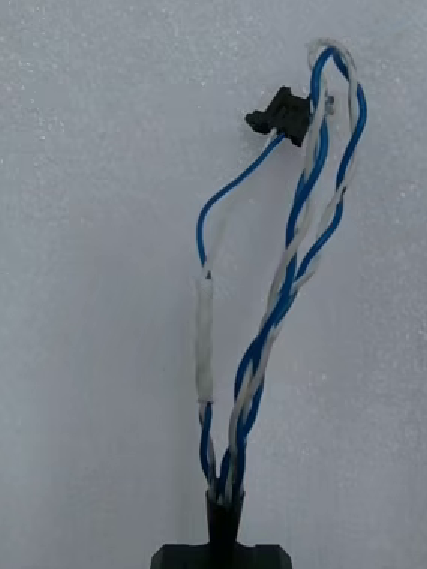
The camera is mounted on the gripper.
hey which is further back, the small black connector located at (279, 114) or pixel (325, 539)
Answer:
pixel (325, 539)
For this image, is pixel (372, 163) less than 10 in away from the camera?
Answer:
yep
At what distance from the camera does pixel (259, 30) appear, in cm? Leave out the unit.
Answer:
12.1
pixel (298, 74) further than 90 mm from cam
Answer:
yep
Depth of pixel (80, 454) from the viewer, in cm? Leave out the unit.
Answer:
14.2
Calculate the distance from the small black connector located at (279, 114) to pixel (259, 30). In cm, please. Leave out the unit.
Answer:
1.8
